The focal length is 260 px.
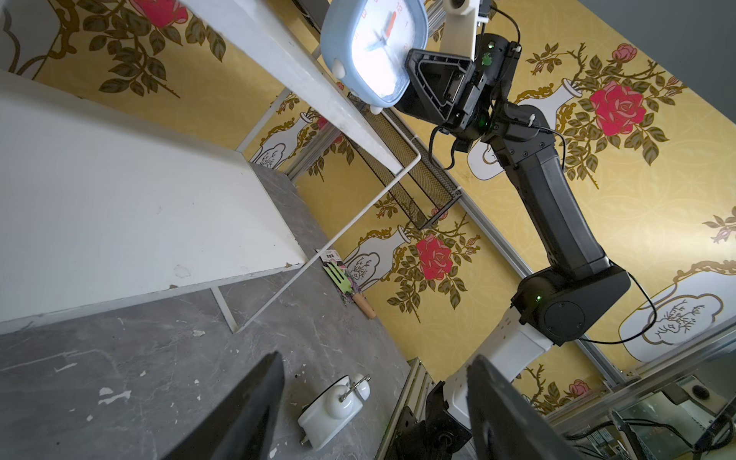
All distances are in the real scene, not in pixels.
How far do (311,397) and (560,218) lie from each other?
44.3 centimetres

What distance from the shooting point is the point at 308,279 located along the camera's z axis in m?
0.612

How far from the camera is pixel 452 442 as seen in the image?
417 millimetres

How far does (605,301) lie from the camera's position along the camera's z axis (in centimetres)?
32.7

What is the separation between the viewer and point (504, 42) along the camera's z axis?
299 millimetres

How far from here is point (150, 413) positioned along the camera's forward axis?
25.7cm

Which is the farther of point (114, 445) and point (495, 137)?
point (495, 137)

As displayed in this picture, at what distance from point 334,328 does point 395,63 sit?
0.499m

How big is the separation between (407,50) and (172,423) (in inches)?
16.71

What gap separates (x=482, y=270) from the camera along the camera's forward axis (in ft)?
2.453

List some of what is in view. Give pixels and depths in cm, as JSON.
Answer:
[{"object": "board", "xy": [279, 59], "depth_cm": 10.4}]

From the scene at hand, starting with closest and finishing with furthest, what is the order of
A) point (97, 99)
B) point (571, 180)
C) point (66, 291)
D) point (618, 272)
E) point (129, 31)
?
1. point (66, 291)
2. point (618, 272)
3. point (129, 31)
4. point (97, 99)
5. point (571, 180)

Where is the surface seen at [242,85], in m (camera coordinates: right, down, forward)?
(-0.304, -0.306, 0.609)

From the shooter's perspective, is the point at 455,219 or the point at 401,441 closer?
the point at 401,441

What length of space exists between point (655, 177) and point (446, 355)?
68.5 centimetres

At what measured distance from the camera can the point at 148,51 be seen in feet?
1.491

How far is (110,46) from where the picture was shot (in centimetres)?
42.0

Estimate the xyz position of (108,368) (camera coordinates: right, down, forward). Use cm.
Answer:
(-26.0, 13.6, 25.5)
